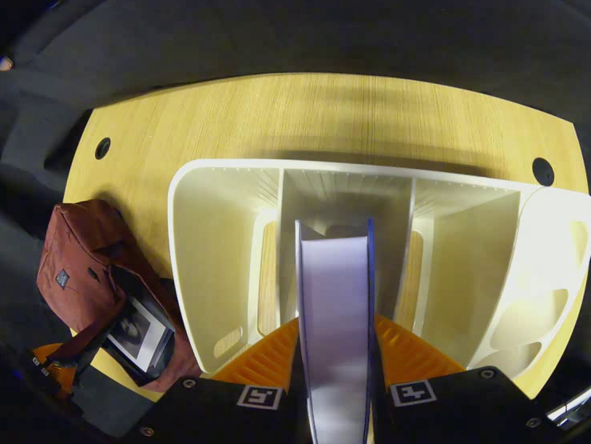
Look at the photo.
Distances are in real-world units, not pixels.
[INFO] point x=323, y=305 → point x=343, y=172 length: 8.5 cm.
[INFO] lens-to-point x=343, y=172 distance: 14.7 cm.
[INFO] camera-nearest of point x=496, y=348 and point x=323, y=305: Point x=323, y=305.
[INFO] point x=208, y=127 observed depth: 37.0 cm.
